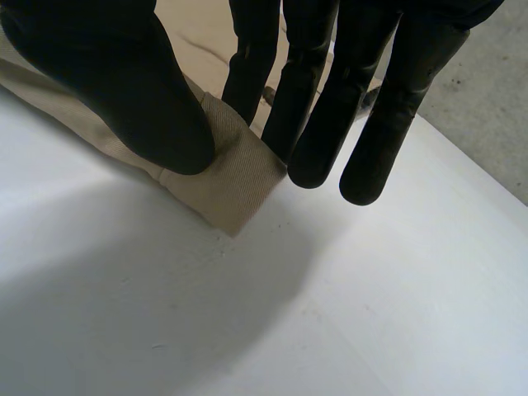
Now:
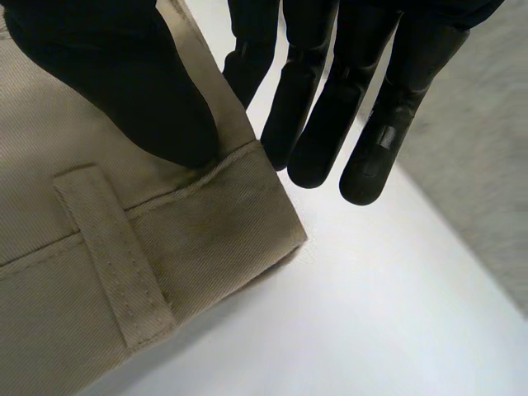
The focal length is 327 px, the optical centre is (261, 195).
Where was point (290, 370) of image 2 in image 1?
[381, 274]
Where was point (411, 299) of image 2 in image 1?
[481, 235]
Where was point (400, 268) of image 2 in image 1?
[463, 208]
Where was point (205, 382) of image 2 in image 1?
[300, 270]
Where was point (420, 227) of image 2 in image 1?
[470, 179]
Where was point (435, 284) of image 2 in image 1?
[500, 227]
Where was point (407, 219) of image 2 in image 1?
[456, 171]
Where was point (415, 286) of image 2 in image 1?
[482, 225]
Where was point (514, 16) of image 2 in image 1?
out of view
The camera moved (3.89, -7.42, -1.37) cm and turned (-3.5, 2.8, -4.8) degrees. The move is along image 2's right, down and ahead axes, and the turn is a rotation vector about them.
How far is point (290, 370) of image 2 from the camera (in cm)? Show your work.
In image 1: (381, 274)
Lens distortion: small
With the camera's turn undone = (381, 274) rotated by (3.5, -2.8, 4.8) degrees = (356, 261)
Disparity in y = 261 - 370 = -109 px
Pixels from centre = 261 - 195 = 66 px
Depth = (focal length * move down - pixels from centre * move ahead) / disparity = (327 * (-7.42) - 66 * (-1.37)) / (-109) = (-2426.34 - (-90.42)) / (-109) = -2335.92 / (-109) = 21.4 cm
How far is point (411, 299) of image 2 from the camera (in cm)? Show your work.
In image 1: (481, 235)
Lens distortion: small
With the camera's turn undone = (481, 235) rotated by (3.5, -2.8, 4.8) degrees = (454, 231)
Disparity in y = 231 - 299 = -68 px
Pixels from centre = 231 - 195 = 36 px
Depth = (focal length * move down - pixels from centre * move ahead) / disparity = (327 * (-7.42) - 36 * (-1.37)) / (-68) = (-2426.34 - (-49.32)) / (-68) = -2377.02 / (-68) = 35.0 cm
